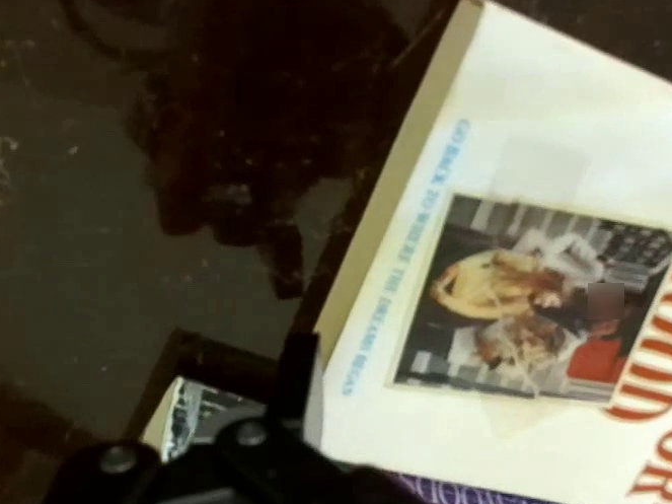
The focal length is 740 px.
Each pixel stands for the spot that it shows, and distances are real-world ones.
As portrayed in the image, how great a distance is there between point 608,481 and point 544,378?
0.151 feet

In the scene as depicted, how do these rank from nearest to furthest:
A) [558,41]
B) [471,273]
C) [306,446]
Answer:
1. [306,446]
2. [558,41]
3. [471,273]

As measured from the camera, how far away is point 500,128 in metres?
0.162

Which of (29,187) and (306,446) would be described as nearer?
(306,446)

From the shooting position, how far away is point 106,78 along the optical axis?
0.154m

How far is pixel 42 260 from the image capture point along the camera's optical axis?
0.170m

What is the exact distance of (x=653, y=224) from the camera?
0.582 feet

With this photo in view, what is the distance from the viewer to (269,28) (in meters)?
0.152

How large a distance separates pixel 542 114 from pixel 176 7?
0.261 feet

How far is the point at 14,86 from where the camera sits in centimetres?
15.3

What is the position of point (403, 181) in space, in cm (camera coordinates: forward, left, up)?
(16.6, -1.5, 1.6)

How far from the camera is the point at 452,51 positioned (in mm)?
155

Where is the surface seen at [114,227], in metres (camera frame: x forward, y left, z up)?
(0.168, 0.049, 0.005)

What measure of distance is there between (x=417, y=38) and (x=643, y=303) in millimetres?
91

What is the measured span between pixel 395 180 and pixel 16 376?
0.333 feet

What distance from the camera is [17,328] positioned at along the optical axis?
6.95 inches

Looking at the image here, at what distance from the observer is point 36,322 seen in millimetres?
177

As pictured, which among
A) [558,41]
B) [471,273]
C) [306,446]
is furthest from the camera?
[471,273]

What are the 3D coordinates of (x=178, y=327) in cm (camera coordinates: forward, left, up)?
(18.2, 3.8, -1.8)

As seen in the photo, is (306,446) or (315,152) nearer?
(306,446)

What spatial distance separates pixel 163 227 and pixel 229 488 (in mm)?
75

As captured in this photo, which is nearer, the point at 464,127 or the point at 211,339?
the point at 464,127

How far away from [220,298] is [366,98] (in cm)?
5.9
